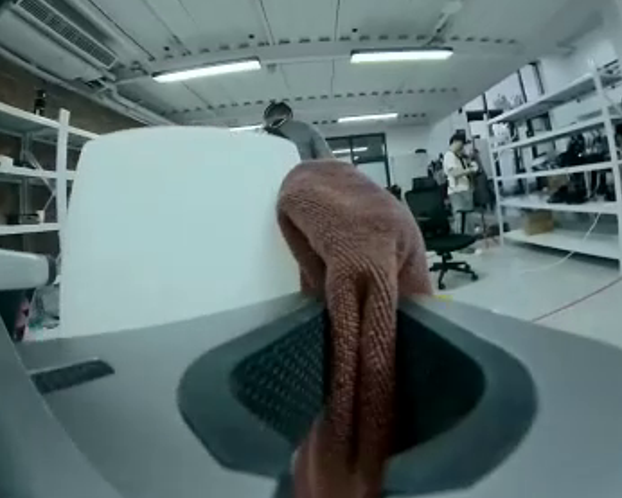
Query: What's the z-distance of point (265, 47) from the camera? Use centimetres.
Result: 267.1 centimetres
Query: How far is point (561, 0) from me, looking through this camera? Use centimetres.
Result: 131.1 centimetres
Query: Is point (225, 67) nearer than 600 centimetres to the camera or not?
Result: yep
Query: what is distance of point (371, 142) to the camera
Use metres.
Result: 5.042 metres
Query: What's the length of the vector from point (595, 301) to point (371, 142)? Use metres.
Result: 4.542 metres
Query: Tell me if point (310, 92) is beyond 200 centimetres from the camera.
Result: yep
